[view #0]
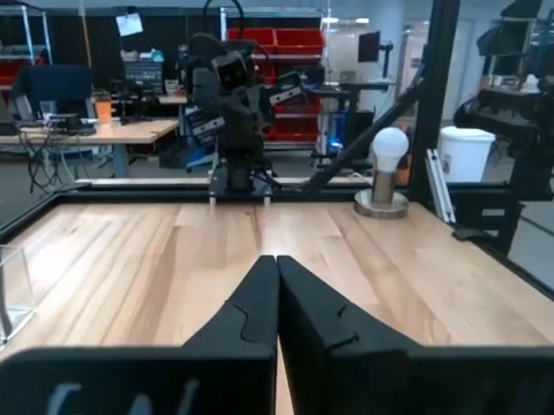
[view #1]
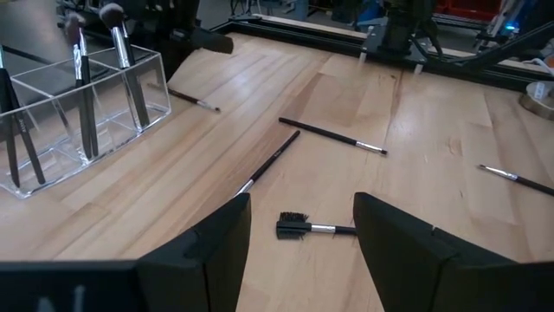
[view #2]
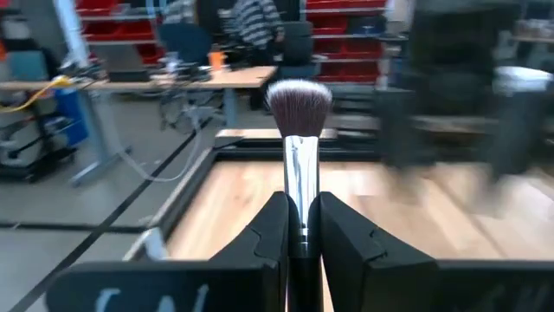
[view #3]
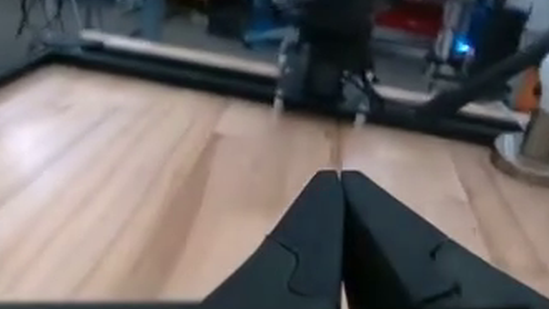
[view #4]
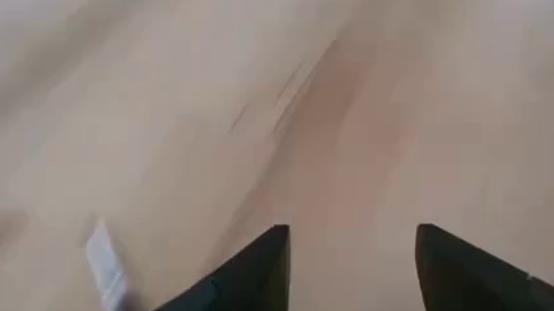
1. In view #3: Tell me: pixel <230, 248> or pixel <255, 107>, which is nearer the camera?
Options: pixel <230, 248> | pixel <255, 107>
pixel <230, 248>
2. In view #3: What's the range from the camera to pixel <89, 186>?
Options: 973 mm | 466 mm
466 mm
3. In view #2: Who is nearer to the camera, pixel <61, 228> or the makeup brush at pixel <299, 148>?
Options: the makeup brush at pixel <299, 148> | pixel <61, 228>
the makeup brush at pixel <299, 148>
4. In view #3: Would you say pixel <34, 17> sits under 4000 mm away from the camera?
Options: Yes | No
Yes
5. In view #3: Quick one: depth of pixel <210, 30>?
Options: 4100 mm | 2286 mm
2286 mm
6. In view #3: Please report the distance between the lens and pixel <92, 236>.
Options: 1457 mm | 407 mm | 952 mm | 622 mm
407 mm
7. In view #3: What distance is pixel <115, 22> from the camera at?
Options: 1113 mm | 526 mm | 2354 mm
2354 mm
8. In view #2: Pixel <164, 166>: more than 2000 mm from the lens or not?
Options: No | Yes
Yes
